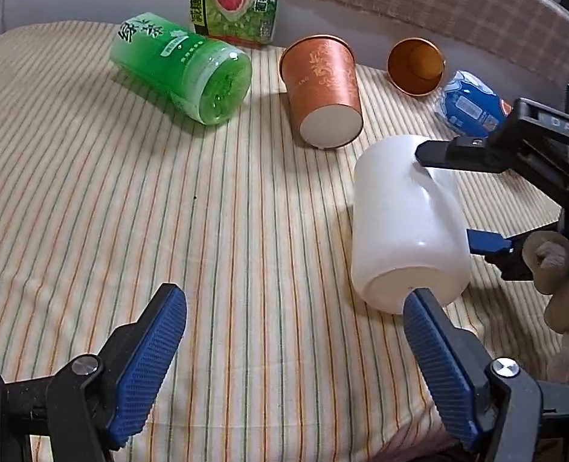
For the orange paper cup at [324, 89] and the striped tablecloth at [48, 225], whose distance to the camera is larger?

the orange paper cup

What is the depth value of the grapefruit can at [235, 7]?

33.3 centimeters

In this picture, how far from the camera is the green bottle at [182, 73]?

24.2 centimeters

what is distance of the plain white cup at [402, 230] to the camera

18.2 centimeters

